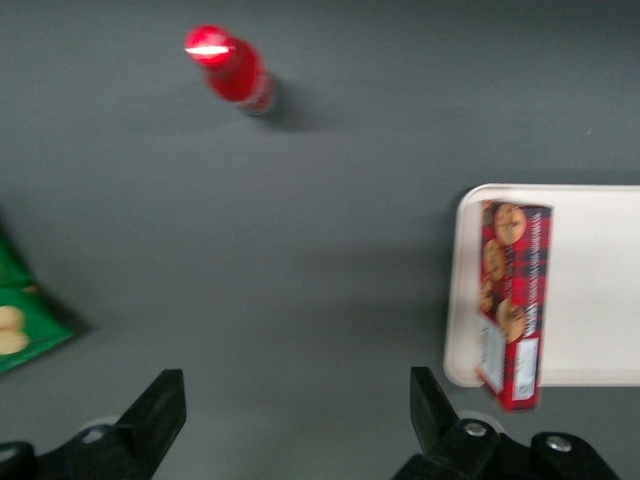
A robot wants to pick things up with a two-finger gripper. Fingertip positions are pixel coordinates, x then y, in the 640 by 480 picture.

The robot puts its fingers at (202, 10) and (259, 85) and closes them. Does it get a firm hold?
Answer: Yes

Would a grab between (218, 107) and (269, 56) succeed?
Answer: No

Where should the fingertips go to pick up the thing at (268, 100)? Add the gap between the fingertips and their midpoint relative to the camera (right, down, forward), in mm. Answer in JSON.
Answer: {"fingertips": [[220, 102], [239, 19]], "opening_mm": 66, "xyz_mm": [-76, -149, 314]}

